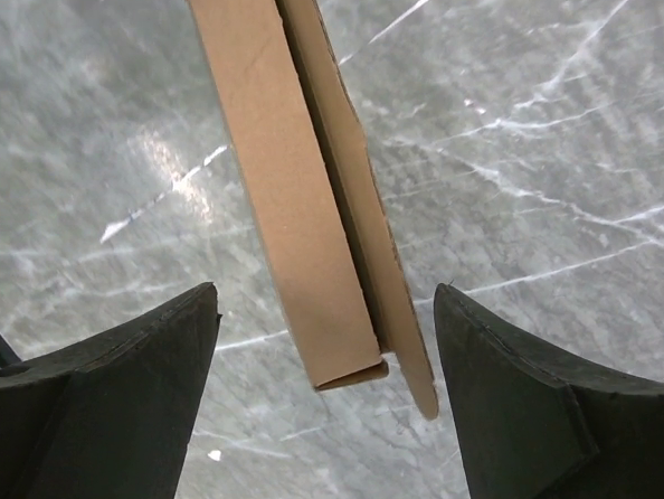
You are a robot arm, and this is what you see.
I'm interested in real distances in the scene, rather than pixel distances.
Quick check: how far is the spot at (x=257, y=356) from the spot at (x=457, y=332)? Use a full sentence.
The straight-line distance between the spot at (x=257, y=356) and the spot at (x=457, y=332) is 8.6 inches.

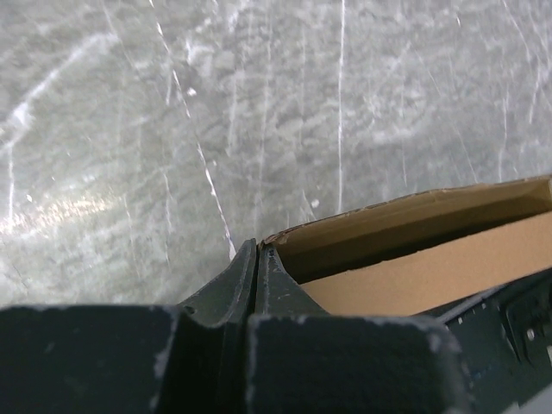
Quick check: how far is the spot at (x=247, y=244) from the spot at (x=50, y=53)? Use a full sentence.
The straight-line distance between the spot at (x=247, y=244) and the spot at (x=50, y=53) is 8.9 inches.

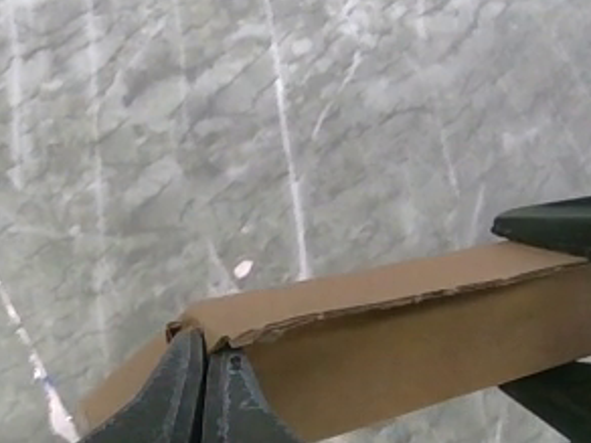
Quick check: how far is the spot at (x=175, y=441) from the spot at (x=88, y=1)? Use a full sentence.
The straight-line distance between the spot at (x=175, y=441) and the spot at (x=88, y=1) is 9.7 inches.

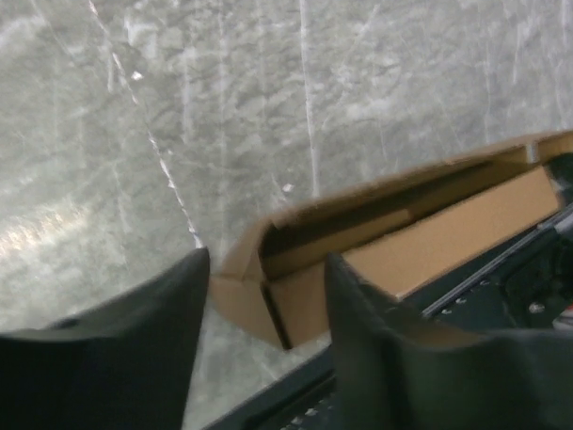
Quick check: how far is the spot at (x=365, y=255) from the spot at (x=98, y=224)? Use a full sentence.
The straight-line distance between the spot at (x=365, y=255) and the spot at (x=98, y=224) is 7.2 inches.

